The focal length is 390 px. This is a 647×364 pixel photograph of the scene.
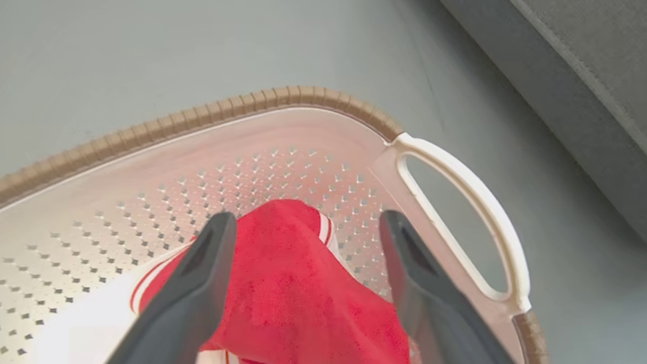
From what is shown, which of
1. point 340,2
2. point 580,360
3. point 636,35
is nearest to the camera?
point 636,35

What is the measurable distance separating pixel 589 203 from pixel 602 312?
11.8 centimetres

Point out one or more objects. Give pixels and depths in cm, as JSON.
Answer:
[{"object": "cream basket", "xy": [53, 183], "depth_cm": 18.8}]

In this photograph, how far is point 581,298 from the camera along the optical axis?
0.378m

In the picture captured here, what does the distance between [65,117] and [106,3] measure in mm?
142

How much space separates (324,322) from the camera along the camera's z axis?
187mm

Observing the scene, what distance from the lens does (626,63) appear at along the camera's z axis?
29.6 cm

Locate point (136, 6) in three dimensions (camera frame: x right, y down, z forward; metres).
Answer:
(-0.199, -0.188, 0.408)

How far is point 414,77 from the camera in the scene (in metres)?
0.451

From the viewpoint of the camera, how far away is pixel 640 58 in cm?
28.7

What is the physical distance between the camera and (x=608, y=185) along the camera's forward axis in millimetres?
366

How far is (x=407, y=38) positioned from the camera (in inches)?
18.72

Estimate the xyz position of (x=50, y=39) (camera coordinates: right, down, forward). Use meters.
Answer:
(-0.270, -0.141, 0.372)

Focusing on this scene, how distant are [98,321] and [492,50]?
0.451 metres

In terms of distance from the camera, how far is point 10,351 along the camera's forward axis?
229 mm

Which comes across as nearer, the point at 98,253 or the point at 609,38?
the point at 98,253

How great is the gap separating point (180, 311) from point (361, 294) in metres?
0.176

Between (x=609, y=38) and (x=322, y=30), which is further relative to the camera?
(x=322, y=30)
